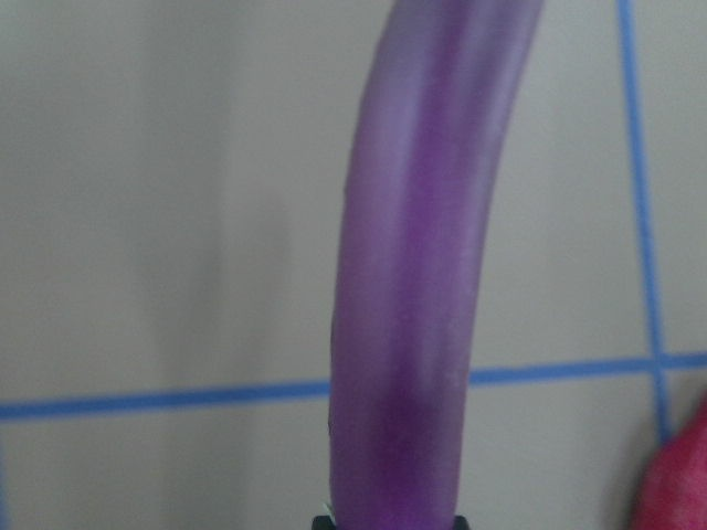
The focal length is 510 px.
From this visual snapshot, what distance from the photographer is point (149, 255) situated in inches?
11.30

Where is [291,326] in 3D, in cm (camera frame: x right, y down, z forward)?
(-3.6, 3.4, 29.7)

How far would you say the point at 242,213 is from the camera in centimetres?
29.3

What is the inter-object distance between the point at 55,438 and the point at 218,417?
0.089m

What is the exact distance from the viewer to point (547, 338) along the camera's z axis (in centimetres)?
31.6

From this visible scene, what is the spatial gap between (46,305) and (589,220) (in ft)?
1.052

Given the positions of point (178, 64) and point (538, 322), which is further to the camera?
point (538, 322)

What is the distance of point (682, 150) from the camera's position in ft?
1.066

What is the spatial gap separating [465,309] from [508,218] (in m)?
0.200

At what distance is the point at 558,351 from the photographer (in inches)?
12.48

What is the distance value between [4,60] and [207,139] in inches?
4.49

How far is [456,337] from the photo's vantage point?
0.126 meters

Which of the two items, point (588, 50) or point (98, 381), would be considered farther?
point (588, 50)

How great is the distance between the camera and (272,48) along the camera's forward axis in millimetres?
292

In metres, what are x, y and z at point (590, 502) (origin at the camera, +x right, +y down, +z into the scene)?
(0.149, 0.148, 0.321)

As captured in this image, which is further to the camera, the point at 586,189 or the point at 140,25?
the point at 586,189

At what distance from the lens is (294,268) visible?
297 millimetres

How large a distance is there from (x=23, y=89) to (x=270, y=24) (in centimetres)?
13.9

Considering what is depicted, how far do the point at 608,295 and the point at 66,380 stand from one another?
323mm

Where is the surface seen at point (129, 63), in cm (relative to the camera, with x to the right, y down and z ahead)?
(-12.4, -11.3, 28.3)

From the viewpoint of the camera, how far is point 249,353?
11.61 inches
